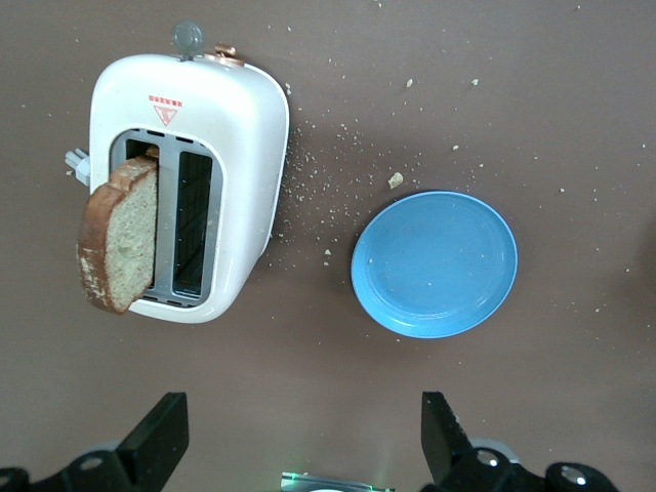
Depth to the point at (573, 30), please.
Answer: Roughly 0.391 m.
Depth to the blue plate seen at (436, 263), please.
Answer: Roughly 0.496 m.
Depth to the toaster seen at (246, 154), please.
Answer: Roughly 0.301 m.
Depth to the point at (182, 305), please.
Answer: Roughly 0.356 m.
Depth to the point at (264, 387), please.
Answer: Roughly 0.599 m.
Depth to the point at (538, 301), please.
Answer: Roughly 0.517 m.
